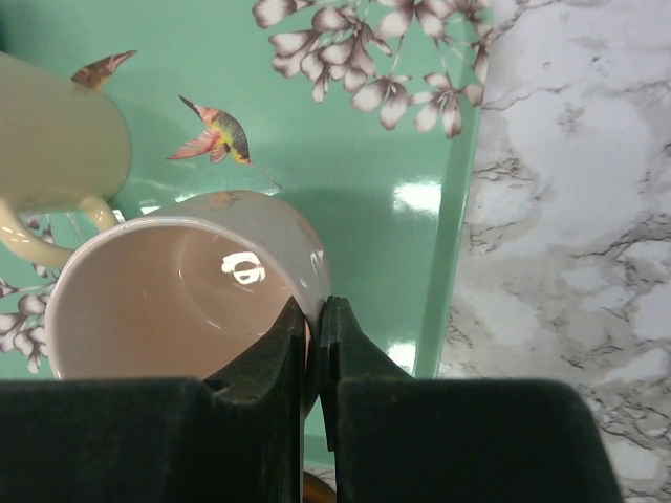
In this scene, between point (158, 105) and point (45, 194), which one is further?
point (158, 105)

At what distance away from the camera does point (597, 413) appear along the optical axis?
0.259 meters

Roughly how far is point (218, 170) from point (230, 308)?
0.335 feet

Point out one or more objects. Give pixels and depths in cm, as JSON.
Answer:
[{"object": "teal floral tray", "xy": [398, 136], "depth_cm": 24.3}, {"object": "pink cup", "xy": [178, 293], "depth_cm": 18.3}]

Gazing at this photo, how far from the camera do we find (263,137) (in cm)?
25.0

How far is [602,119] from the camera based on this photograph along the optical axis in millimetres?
235

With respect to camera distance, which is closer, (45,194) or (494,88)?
(45,194)

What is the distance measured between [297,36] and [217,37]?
0.159ft

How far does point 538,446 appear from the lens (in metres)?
0.031

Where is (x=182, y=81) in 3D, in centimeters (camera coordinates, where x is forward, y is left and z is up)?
(25.0, 9.4, 10.5)

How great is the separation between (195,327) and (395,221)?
0.426 feet

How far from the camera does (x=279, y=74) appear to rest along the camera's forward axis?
0.802ft

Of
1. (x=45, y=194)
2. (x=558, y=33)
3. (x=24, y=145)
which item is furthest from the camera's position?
(x=558, y=33)

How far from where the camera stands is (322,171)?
0.250 m

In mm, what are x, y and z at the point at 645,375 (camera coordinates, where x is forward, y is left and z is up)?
(252, -191, -76)

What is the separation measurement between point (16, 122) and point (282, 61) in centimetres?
13.8

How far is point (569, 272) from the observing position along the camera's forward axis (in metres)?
0.248

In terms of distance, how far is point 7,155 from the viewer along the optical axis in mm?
174
